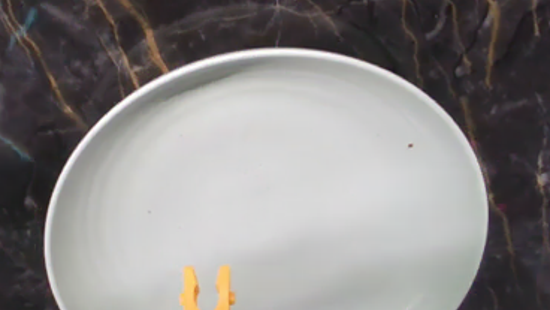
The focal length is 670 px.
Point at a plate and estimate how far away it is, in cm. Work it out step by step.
Location: (278, 165)
Opposite edges: (52, 194), (486, 228)
Size in the image = √((486 - 52)² + (228 - 194)²) = 435 px
Actual size ≈ 19.0 cm
Depth = focal length × actual size / size in the image = 670 × 19.0 / 435 = 29.3 cm
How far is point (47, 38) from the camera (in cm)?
27.8
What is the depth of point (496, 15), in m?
0.283
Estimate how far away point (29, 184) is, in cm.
31.2
